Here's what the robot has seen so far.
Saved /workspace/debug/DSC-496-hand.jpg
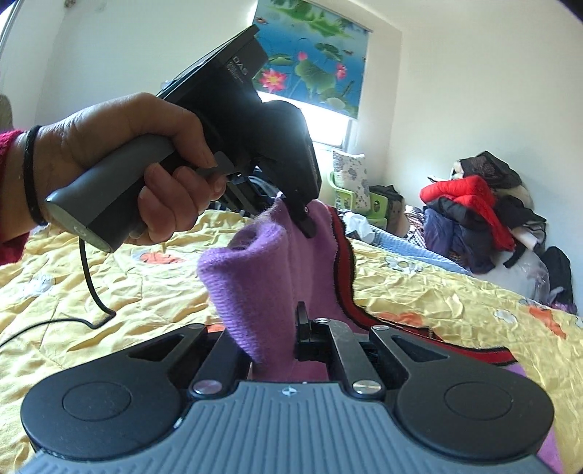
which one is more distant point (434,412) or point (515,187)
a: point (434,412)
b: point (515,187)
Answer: b
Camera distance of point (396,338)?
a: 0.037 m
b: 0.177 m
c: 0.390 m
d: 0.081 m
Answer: d
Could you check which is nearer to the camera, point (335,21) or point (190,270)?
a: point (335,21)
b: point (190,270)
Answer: b
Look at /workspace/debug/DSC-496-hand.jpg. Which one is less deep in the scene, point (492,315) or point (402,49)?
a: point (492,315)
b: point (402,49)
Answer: a
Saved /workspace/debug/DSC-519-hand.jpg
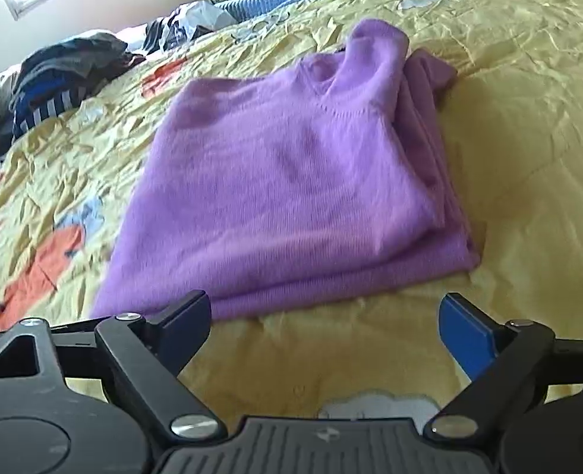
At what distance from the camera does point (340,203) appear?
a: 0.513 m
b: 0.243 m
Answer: b
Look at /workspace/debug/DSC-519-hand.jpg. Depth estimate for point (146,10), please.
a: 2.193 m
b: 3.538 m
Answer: a
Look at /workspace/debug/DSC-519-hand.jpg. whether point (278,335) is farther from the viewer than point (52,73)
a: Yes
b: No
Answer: b
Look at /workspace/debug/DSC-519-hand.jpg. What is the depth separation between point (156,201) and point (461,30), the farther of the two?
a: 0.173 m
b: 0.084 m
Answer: b
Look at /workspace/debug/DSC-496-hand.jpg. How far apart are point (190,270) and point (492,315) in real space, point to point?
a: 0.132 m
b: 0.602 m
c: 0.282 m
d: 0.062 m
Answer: b
